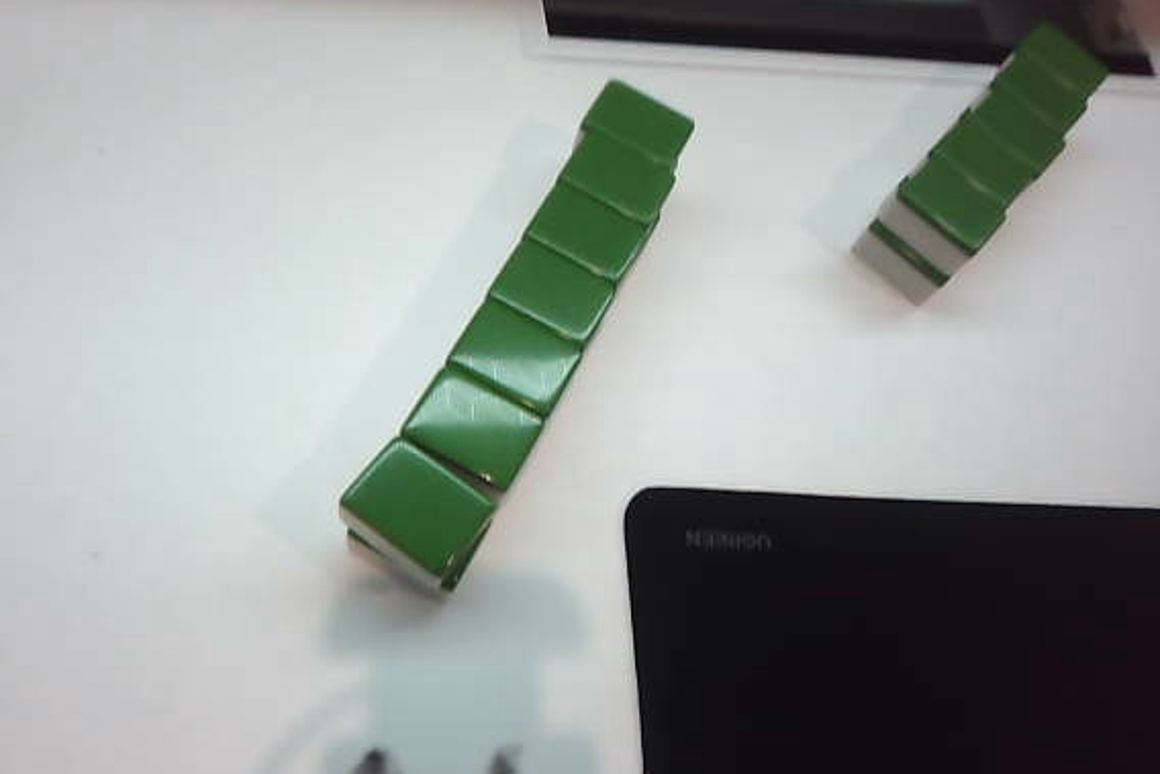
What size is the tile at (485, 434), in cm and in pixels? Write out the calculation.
Real size: about 4.2 cm
Endpoints: (421, 399), (524, 456)
Apparent size = sqrt((524 - 421)^2 + (456 - 399)^2) = 118 px
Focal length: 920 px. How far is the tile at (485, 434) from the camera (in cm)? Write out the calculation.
Distance from the camera = focal length * real size / apparent size = 920 * 4.2 / 118 = 32.7 cm
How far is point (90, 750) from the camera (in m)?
0.304
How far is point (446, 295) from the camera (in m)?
0.402
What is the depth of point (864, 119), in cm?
49.7
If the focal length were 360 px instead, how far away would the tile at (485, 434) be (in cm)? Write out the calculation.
Distance from the camera = focal length * real size / apparent size = 360 * 4.2 / 118 = 12.8 cm
